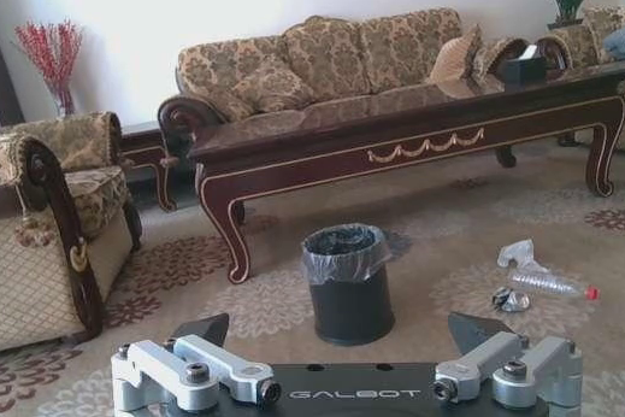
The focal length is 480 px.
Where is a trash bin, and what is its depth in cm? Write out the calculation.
Location: (365, 309)
Endpoints: (342, 226), (359, 344)
Size in the image = √((359 - 342)² + (344 - 226)²) = 119 px
Physical size ≈ 33.0 cm
Depth = focal length × physical size / size in the image = 480 × 33.0 / 119 = 133.1 cm
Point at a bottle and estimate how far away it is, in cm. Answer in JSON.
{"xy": [542, 282], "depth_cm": 131.8}
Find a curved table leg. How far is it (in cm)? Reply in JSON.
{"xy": [507, 159], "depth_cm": 259.2}
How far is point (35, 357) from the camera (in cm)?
145.2
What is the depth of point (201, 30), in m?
3.390
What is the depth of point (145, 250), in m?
2.271
